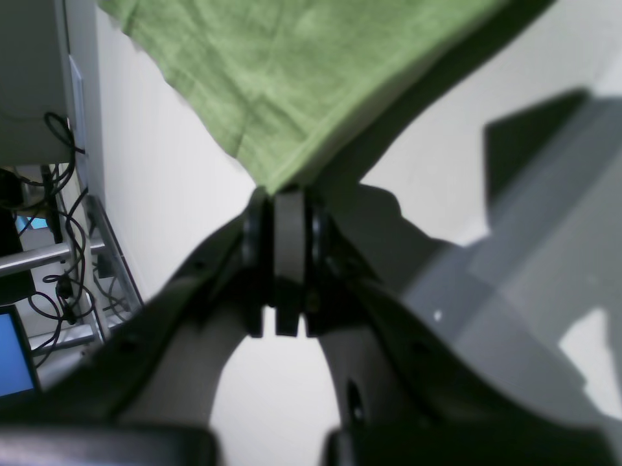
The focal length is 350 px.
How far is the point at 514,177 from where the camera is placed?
8.8 cm

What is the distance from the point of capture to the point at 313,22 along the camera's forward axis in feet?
0.401

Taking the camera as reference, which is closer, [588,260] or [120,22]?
[588,260]

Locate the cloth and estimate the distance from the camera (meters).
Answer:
(277, 77), 0.143 meters

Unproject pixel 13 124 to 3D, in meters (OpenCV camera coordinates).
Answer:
(-0.497, -0.182, 0.548)

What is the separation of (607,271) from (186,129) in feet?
0.735

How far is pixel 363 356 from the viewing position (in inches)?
2.90

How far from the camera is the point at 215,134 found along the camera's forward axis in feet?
0.627

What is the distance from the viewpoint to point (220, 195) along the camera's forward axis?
213 mm

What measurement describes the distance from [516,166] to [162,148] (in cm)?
25.8

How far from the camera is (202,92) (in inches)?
7.70

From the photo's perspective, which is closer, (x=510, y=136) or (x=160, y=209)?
(x=510, y=136)

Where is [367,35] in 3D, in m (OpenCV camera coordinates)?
(0.017, -0.059, 0.108)

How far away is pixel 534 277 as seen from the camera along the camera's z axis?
8.9 centimetres

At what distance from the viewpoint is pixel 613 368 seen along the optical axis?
8.1 cm

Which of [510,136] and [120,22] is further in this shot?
[120,22]

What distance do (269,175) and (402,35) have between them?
8.2 cm

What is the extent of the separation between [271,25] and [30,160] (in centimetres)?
67.2
